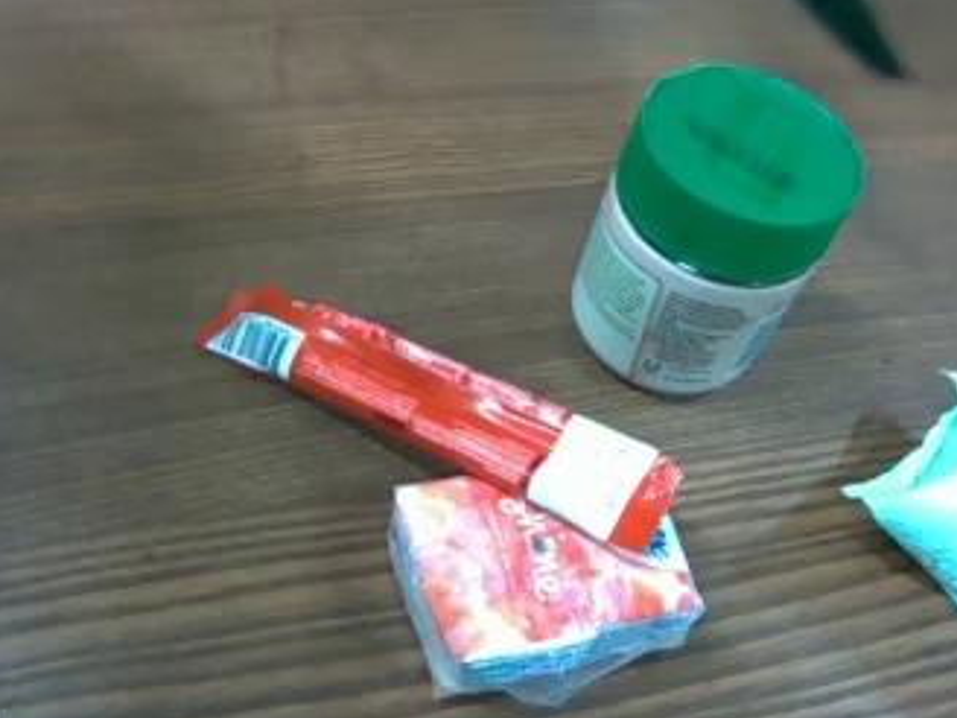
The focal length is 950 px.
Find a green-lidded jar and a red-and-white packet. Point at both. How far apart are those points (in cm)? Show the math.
Green-lidded jar: at (739, 182), depth ≈ 25.4 cm
Red-and-white packet: at (549, 456), depth ≈ 25.1 cm
Difference across the image ≈ 8.9 cm
Depth difference = 25.4 − 25.1 = 0.3 cm
Straight-line distance = √(difference across the image² + depth difference²) = √(8.9² + 0.3²) = 8.9 cm
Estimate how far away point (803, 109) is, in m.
0.27
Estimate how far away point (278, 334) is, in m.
0.28
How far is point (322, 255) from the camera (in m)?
0.32
